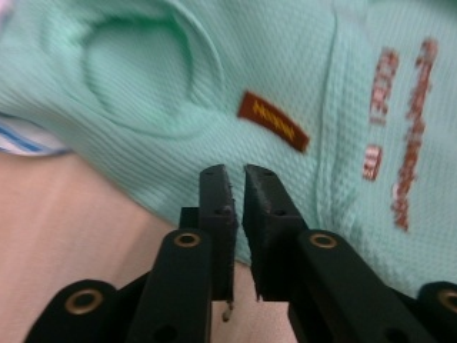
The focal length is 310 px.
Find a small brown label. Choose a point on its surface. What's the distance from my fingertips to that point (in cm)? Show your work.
Where the fingertips would meet: at (235, 192), depth: about 11.4 cm
Small brown label: at (273, 120), depth: about 11.5 cm
Forward = object depth - fingertip depth = 11.5 - 11.4 = 0.1 cm
Right of the fingertips: about 1.4 cm
Down from the fingertips: about -2.6 cm
Straight-line distance = sqrt(forward^2 + right^2 + down^2) = sqrt(0.1^2 + 1.4^2 + (-2.6)^2) = 3.0 cm
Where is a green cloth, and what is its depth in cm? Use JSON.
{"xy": [206, 107], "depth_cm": 11.9}
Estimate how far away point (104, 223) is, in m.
0.12
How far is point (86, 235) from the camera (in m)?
0.12
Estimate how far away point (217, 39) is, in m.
0.12
